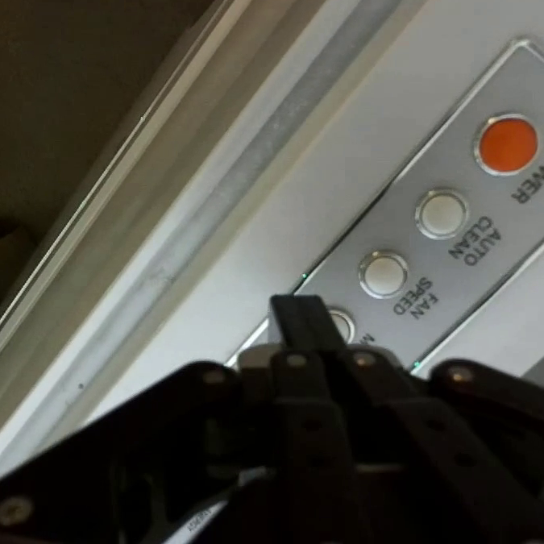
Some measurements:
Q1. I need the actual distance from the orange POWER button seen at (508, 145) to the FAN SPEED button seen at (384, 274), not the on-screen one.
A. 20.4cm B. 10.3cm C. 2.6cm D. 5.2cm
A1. D. 5.2cm

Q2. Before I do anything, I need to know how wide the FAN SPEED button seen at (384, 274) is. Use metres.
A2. 0.015m

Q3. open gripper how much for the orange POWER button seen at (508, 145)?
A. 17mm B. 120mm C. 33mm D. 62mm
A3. A. 17mm

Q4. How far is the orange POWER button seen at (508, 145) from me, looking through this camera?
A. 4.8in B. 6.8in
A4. B. 6.8in

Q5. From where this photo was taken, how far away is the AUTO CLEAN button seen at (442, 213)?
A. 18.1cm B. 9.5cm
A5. A. 18.1cm

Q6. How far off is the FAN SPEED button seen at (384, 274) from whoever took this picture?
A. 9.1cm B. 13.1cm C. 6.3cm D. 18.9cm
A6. D. 18.9cm

